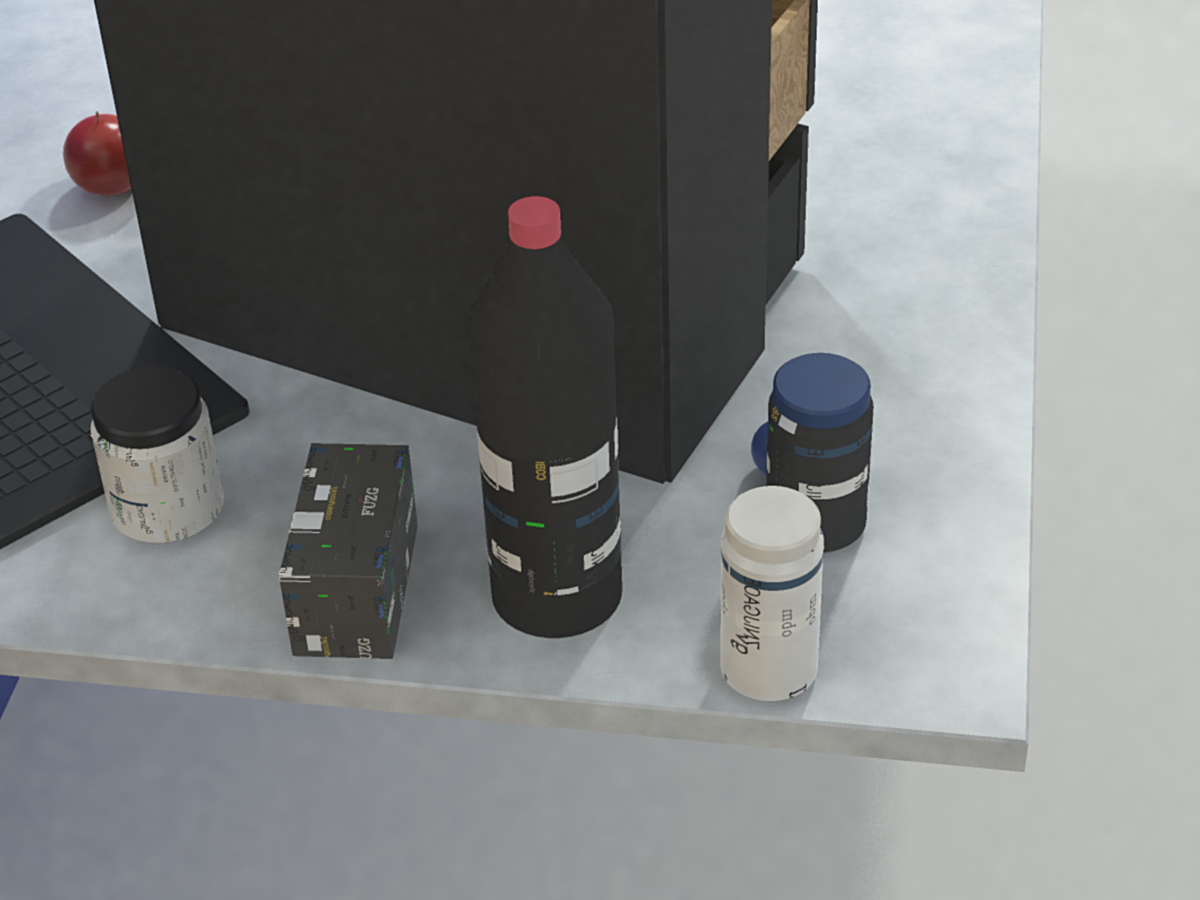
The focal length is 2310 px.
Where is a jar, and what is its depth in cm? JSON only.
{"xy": [771, 593], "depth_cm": 139.8}
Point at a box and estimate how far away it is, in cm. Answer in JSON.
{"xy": [349, 551], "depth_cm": 147.5}
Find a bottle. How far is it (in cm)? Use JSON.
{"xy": [547, 432], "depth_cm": 139.8}
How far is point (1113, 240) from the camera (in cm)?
331.9
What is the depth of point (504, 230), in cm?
154.4
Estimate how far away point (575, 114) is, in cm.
145.3
